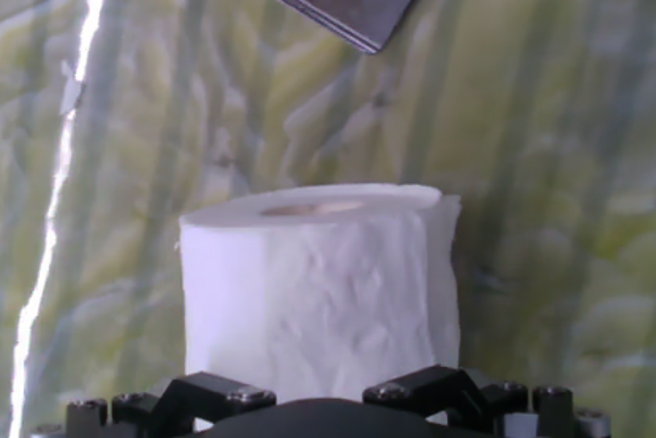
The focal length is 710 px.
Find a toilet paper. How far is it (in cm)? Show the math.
Position in the image: (321, 288)
Endpoints: (186, 298), (456, 288)
Size in pixels = √((456 - 186)² + (298 - 288)²) = 270 px
Actual size ≈ 9.9 cm
Depth = focal length · actual size / size in pixels = 710 · 9.9 / 270 = 26.0 cm
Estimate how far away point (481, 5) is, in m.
0.315
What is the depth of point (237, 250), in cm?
24.4
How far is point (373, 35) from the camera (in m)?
0.323
